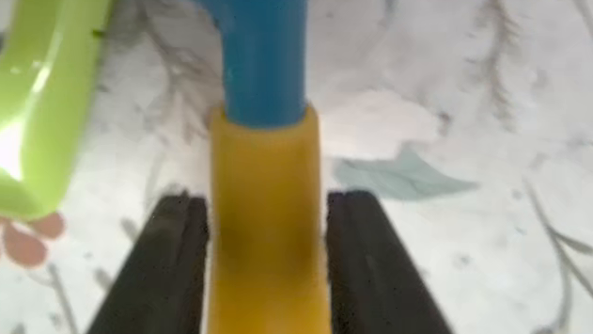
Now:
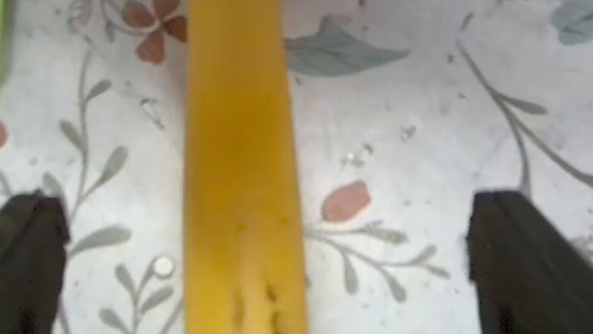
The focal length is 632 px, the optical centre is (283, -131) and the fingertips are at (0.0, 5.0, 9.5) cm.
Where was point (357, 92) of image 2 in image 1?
[422, 218]
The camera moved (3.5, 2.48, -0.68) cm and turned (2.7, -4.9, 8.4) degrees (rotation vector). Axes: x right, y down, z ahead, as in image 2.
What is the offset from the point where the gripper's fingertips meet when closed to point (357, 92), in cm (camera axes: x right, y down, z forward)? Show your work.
Same point in image 1: (422, 218)
Lens distortion: small
Corrected for the turn = (422, 218) rotated by (-2.7, 4.9, -8.4) degrees = (540, 238)
Disparity in x = 540 - 357 = 183 px
Pixels from centre = 540 - 283 = 257 px
Depth = (focal length × move right - pixels from centre × move ahead) / disparity = (632 × 3.5 - 257 × (-0.68)) / 183 = (2212 - (-174.76)) / 183 = 2386.76 / 183 = 13.0 cm
Right of the camera ≈ 1.5 cm
Down from the camera ≈ 4.3 cm
Offset = (right, down, depth) - fingertips = (1.5, 4.3, 13.0) - (0.0, 5.0, 9.5) = (1.5, -0.7, 3.5) cm
Would the fingertips close on that exact spot? no
